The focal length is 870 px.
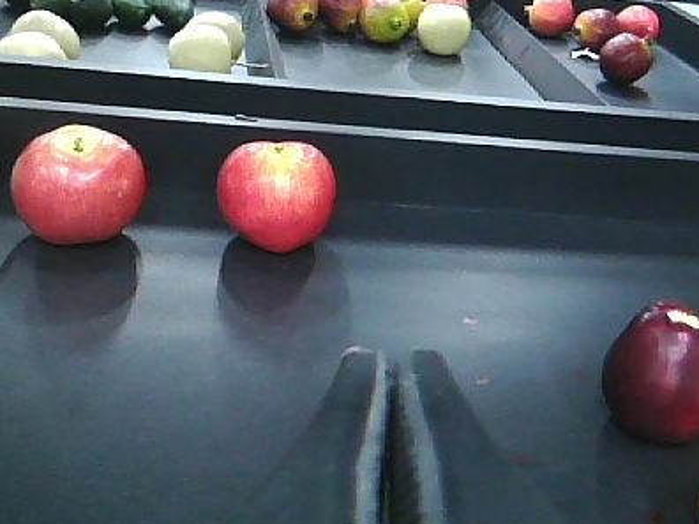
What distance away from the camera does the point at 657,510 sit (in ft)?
1.682

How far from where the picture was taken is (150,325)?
0.628 m

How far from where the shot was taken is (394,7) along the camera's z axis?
4.413 ft

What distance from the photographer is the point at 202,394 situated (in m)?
0.567

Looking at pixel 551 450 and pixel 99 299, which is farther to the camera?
pixel 99 299

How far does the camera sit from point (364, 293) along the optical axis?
0.698 metres

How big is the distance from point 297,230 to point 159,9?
27.96 inches

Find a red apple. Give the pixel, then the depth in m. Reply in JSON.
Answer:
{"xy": [78, 184], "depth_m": 0.669}

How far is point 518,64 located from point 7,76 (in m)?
0.771

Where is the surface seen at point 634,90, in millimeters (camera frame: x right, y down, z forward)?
(435, -261, 1302)

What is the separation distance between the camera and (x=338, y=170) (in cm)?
83.2

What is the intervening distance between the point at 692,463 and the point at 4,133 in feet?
2.024

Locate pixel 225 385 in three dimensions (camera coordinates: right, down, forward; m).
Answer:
(-0.080, 0.079, 0.577)

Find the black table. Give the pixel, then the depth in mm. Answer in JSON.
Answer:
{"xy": [149, 383], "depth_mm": 571}

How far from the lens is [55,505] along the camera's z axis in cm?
47.5

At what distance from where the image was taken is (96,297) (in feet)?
2.147

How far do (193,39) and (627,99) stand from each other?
2.083ft

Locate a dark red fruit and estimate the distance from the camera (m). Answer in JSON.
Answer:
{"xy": [668, 369], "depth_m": 0.532}

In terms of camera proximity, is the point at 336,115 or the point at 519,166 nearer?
the point at 519,166

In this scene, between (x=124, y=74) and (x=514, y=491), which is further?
(x=124, y=74)
